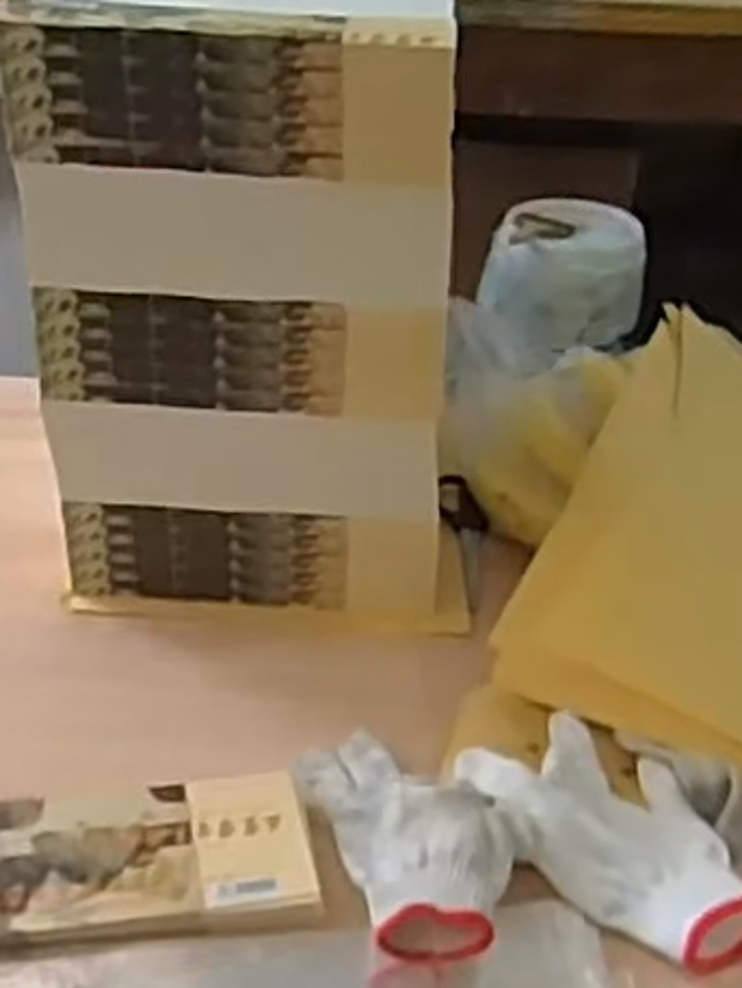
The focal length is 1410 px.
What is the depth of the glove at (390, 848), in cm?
80.7
